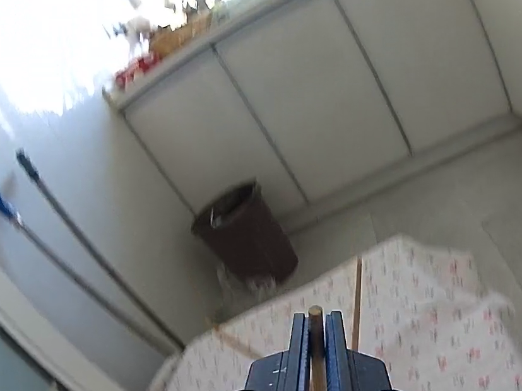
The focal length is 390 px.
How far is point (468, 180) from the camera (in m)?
1.180
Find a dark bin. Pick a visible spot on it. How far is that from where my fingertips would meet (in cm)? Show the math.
Where the fingertips would meet: at (320, 338), depth ≈ 12.9 cm
Dark bin: at (238, 226), depth ≈ 110.2 cm
Ahead = object depth - fingertip depth = 110.2 - 12.9 = 97.3 cm
Right of the fingertips ≈ -22.8 cm
Down from the fingertips ≈ -5.2 cm
Distance = sqrt(ahead^2 + right^2 + down^2) = sqrt(97.3^2 + (-22.8)^2 + (-5.2)^2) = 100.1 cm
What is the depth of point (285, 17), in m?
1.041
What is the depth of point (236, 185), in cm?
133.6
